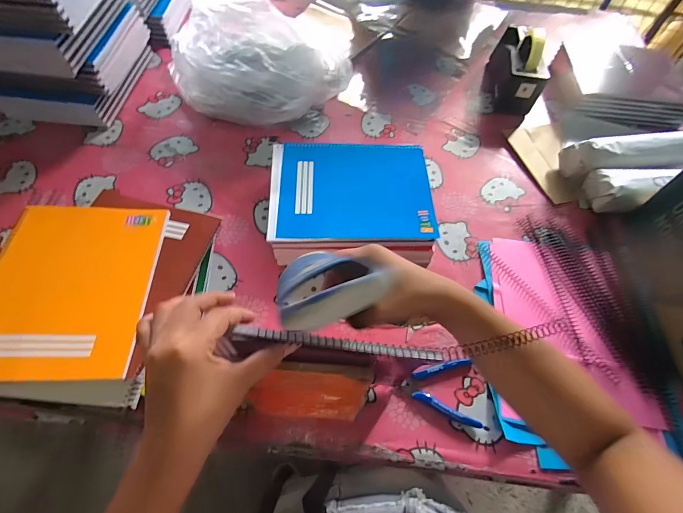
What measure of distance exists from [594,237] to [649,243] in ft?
0.248

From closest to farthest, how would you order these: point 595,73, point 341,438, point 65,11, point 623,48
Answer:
point 341,438, point 65,11, point 623,48, point 595,73

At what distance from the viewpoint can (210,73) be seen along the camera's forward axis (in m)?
0.638

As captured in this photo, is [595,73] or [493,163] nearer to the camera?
[493,163]

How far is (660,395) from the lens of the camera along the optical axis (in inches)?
18.61

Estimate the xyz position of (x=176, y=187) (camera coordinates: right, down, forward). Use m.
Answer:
(-0.302, -0.126, 0.630)

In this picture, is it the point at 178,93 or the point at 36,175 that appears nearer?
the point at 36,175

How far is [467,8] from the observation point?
3.655 feet

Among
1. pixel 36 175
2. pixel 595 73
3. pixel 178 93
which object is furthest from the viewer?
pixel 595 73

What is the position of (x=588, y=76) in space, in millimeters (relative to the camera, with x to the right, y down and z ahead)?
(837, -610, 1172)

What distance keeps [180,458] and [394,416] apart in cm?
29.3

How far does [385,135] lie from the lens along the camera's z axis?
727 mm

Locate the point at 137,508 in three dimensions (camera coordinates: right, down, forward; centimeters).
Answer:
(-13.6, 16.7, 22.9)

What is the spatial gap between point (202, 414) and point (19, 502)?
1.490m

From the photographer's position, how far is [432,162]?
0.694m

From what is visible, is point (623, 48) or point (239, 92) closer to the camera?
point (239, 92)

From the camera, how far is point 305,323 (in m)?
0.253

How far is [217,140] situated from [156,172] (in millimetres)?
133

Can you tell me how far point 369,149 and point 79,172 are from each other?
528mm

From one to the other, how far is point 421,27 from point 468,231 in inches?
32.03

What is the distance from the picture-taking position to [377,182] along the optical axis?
586 millimetres

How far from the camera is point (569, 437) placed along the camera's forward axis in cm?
29.0

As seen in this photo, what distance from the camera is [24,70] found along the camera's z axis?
657 mm
